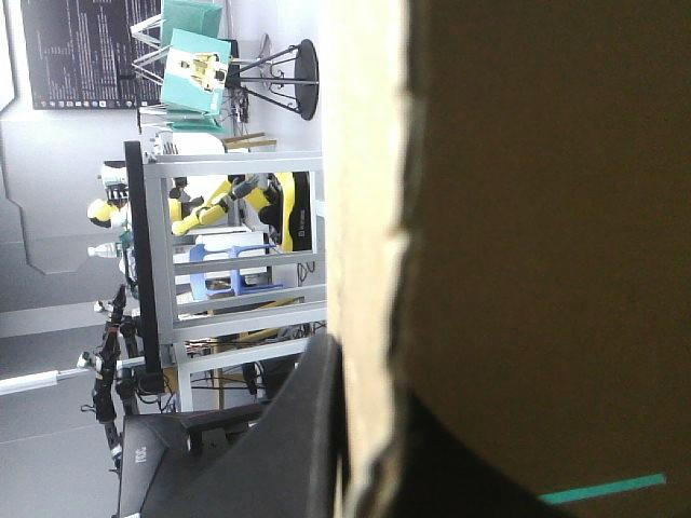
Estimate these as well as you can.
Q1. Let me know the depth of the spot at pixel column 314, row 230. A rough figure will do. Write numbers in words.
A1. three hundred twelve centimetres

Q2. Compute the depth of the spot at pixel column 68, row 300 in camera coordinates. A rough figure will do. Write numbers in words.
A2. five hundred four centimetres

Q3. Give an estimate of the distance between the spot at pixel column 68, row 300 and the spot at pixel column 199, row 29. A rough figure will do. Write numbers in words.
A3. three hundred one centimetres

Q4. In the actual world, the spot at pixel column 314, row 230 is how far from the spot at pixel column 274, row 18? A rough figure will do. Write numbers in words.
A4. one hundred eighty-nine centimetres

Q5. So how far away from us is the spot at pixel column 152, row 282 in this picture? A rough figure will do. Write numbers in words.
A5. one hundred seventy-one centimetres

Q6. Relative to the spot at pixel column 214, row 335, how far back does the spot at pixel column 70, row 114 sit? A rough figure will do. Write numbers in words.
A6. three hundred three centimetres

